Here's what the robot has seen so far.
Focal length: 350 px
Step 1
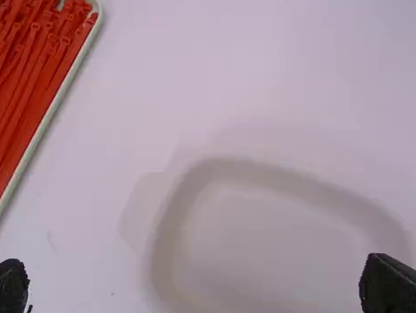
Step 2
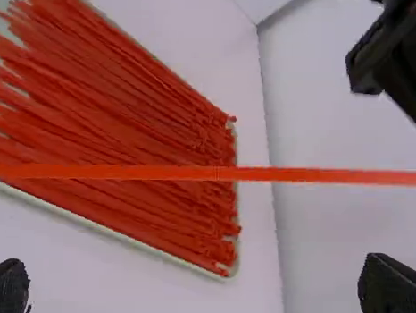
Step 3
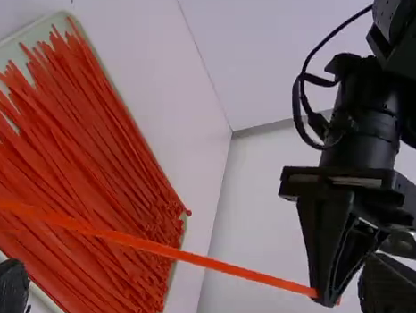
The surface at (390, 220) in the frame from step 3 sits 270mm from the camera.
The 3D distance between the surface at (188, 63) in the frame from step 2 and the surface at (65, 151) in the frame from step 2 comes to 301mm.
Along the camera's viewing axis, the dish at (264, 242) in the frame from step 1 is 293mm out.
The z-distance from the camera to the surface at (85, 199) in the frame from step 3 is 372mm.
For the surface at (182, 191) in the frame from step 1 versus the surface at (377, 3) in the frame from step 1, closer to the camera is the surface at (182, 191) in the frame from step 1.
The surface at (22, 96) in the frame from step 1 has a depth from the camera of 338mm.
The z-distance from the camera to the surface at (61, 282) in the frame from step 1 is 286mm.
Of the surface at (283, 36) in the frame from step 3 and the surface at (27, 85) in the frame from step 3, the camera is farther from the surface at (283, 36) in the frame from step 3.
